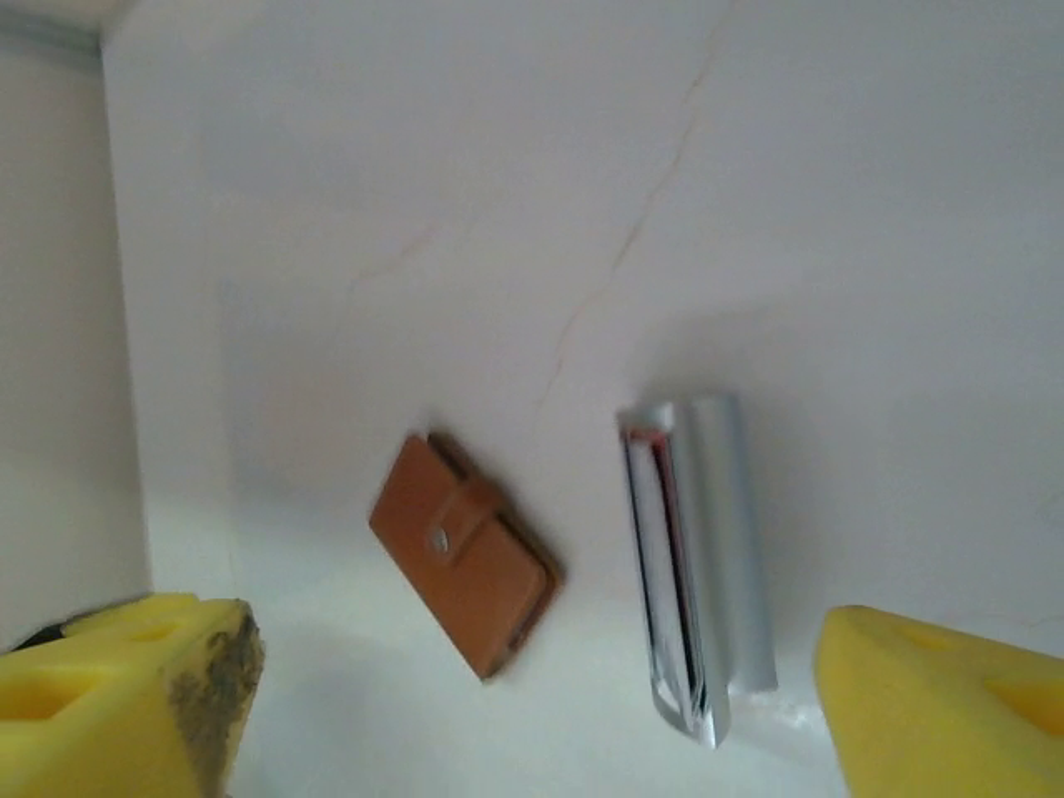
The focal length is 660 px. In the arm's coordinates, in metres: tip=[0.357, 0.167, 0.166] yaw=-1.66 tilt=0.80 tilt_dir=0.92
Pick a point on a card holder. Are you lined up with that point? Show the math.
Card holder: pixel (444, 522)
Where the gripper would land if it went straight down: (850, 480)
Gap right in the picture ~ -0.171 m
Gap up in the picture ~ -0.040 m
Picture right, in the arm's axes = (cos(yaw), sin(yaw)) = (cos(-1.66), sin(-1.66)) = (-0.089, -0.996)
Picture up, in the arm's axes = (-sin(yaw), cos(yaw)) = (0.996, -0.089)
Move = gap right * picture right + gap up * picture up = -0.171 * (-0.089, -0.996) + (-0.040) * (0.996, -0.089) = (-0.025, 0.174) m
Target = tip + move = (0.357, 0.167) + (-0.025, 0.174) = (0.332, 0.341) m
Length of the move = sqrt((-0.025)**2 + 0.174**2) = 0.176 m
Lined up (within 0.02 m)? 0.176 >= 0.02, so no
